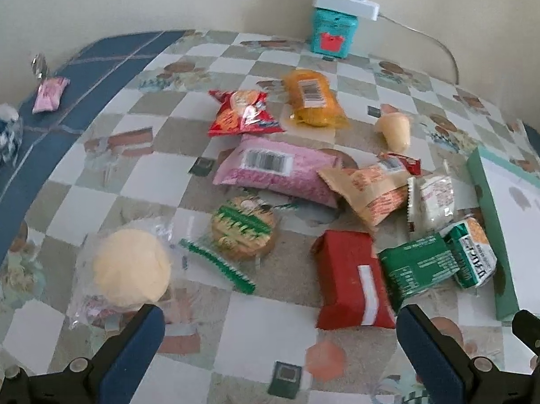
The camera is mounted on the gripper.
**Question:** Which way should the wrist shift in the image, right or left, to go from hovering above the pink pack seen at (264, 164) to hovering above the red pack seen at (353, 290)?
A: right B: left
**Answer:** A: right

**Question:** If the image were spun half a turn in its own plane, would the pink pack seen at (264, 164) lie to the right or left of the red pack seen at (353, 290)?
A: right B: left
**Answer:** A: right

